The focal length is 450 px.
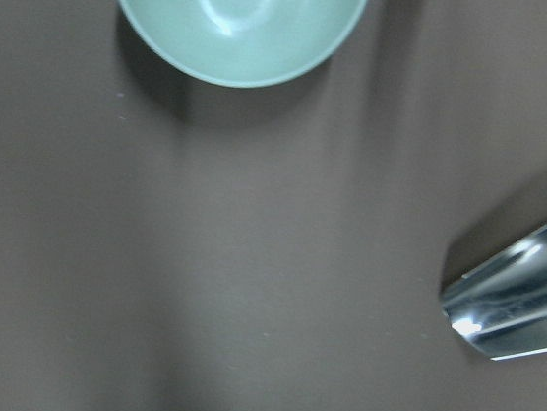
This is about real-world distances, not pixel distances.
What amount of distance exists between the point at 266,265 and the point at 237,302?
0.104 feet

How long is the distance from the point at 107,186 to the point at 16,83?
0.081 meters

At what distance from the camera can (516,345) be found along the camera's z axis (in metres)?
0.319

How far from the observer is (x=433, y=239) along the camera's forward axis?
0.314 metres

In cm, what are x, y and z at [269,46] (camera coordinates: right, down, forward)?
(-0.3, -9.2, 26.4)

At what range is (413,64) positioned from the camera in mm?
293

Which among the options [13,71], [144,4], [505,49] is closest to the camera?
[144,4]

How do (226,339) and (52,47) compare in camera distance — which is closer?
(52,47)

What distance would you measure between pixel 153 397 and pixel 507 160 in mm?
290

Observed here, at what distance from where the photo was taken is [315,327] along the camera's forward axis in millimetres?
315

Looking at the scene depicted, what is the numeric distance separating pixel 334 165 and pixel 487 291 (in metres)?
0.136

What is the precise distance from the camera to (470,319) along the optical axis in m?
0.318

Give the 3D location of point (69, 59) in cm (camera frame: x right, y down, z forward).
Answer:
(-12.3, -8.8, 27.1)

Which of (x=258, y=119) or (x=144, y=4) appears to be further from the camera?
(x=258, y=119)

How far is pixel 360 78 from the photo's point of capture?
291 millimetres

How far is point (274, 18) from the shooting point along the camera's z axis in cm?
27.1

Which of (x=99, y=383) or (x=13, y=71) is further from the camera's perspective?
(x=99, y=383)

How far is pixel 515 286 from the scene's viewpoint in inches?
12.17

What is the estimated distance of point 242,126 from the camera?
28.8 cm

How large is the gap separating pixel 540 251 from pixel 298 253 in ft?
0.525

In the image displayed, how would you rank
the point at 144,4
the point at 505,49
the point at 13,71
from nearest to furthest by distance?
the point at 144,4, the point at 13,71, the point at 505,49

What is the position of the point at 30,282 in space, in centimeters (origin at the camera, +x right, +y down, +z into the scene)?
(-15.7, 4.9, 29.0)
